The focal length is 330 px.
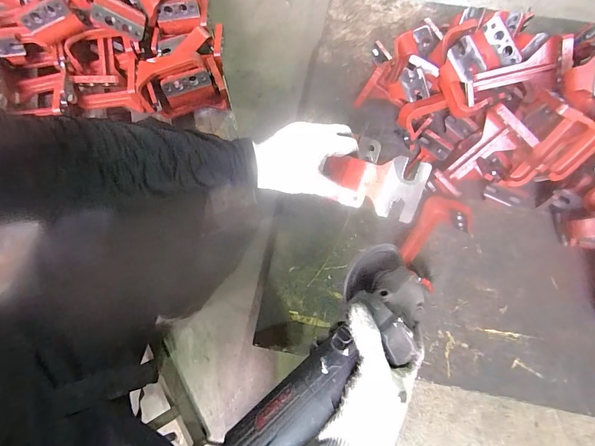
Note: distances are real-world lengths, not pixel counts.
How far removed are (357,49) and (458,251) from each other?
0.584 m

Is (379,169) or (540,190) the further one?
(540,190)

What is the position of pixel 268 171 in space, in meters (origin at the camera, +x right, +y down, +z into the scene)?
(-0.037, -0.066, 0.430)

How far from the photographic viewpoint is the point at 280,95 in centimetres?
97.2

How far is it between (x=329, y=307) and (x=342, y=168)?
1.140 ft

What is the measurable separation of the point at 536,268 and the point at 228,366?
2.266 ft

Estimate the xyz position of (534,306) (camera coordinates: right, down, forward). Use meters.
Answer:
(0.478, 0.169, 0.673)

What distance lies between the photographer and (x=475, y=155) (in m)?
0.684

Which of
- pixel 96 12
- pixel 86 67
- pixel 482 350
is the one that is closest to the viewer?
pixel 482 350

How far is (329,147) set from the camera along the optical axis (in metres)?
0.413

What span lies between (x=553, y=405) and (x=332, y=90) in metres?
0.832

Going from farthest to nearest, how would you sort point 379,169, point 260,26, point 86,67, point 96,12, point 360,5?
point 260,26
point 360,5
point 86,67
point 96,12
point 379,169

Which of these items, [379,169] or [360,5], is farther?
[360,5]

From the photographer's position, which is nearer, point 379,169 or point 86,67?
point 379,169

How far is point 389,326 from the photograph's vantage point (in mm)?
324

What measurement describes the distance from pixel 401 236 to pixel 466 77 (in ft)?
1.046

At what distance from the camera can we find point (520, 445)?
0.697 metres

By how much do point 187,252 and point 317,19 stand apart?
0.834 metres

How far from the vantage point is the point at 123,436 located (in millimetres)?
393

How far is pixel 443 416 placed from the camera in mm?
706

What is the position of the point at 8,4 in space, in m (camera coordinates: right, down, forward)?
(-0.714, -0.538, 0.826)

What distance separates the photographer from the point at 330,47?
899 mm

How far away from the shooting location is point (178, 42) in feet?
2.650
